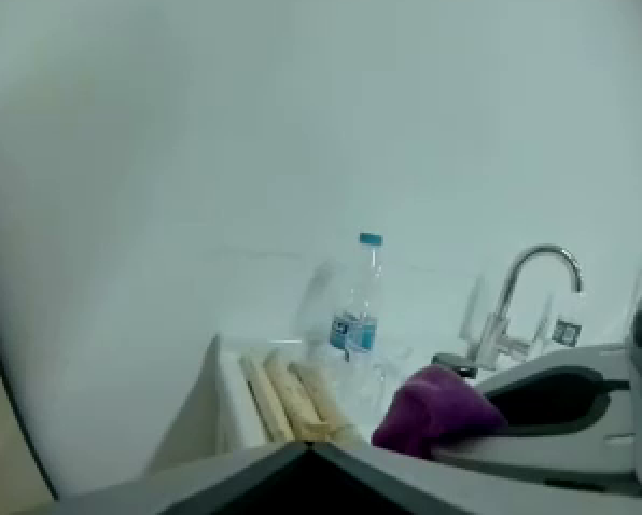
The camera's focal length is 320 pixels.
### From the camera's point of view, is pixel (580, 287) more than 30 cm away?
yep

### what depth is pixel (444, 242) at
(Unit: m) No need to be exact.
0.57 m

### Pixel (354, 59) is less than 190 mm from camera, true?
nope

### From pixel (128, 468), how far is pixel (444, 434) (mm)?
506 mm

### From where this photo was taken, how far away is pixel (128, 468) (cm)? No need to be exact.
40 cm

